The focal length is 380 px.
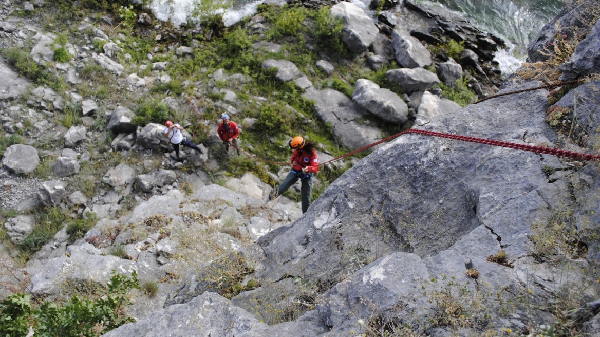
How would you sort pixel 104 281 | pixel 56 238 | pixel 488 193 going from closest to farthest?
pixel 488 193, pixel 104 281, pixel 56 238

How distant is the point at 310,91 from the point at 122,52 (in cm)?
657

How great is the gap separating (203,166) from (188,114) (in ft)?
6.22

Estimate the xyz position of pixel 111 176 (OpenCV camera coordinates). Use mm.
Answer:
(-4995, 211, 9969)

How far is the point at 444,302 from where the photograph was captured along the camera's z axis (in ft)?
10.5

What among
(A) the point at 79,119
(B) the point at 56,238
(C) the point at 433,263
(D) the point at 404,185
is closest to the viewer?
(C) the point at 433,263

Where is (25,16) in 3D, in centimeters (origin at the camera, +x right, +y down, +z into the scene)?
(-950, -528, 1306)

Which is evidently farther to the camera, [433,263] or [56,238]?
[56,238]

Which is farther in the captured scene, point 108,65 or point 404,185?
point 108,65

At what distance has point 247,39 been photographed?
13.3 m

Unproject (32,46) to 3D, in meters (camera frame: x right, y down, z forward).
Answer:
(-8.61, -3.92, 12.10)

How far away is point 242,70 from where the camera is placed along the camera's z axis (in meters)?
12.7

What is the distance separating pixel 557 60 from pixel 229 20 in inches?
461

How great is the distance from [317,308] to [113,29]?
532 inches

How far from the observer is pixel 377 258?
15.5 feet

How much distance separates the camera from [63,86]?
37.5 feet

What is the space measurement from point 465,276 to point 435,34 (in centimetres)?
1397

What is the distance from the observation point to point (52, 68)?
38.7ft

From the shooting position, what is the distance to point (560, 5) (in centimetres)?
1694

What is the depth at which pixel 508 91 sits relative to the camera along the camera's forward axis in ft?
18.8

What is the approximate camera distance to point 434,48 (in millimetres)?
14719

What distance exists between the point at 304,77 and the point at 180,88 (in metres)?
4.10

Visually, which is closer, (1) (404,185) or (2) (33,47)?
(1) (404,185)
